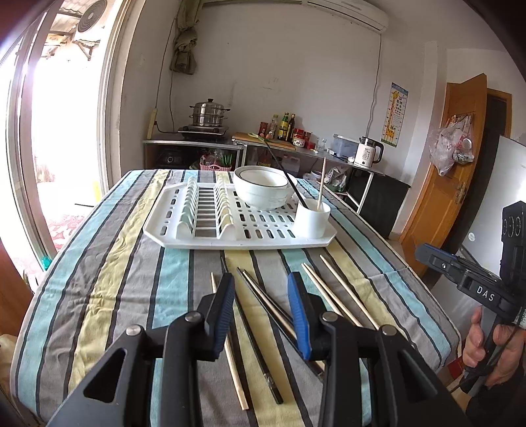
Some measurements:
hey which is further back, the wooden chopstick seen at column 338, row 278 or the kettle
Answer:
the kettle
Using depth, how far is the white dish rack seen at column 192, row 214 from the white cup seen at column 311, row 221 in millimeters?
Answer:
236 millimetres
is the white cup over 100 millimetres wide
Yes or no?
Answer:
no
